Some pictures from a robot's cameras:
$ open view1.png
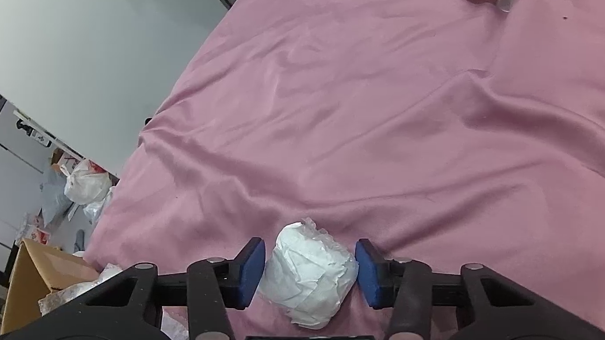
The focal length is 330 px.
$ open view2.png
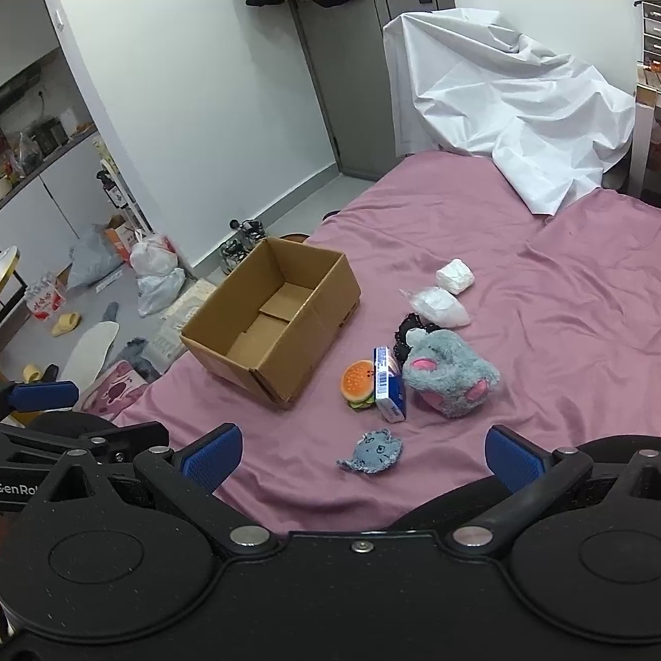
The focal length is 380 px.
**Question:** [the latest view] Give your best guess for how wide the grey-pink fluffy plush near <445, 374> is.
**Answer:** It measures about 0.096 meters.

